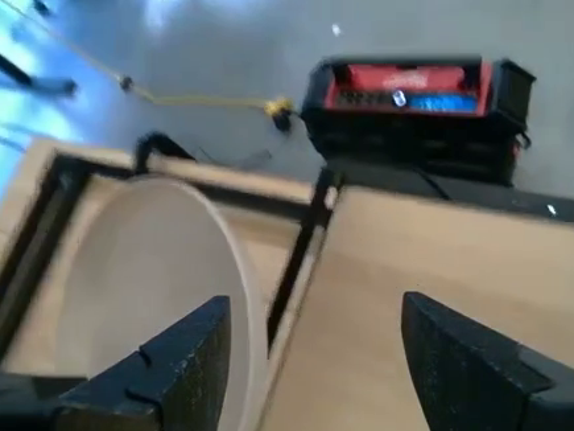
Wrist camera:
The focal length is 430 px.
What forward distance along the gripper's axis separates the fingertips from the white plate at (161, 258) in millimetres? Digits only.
149
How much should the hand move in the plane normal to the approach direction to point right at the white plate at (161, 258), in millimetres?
83 to the left / 49 down
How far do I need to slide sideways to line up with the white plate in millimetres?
83 to the left
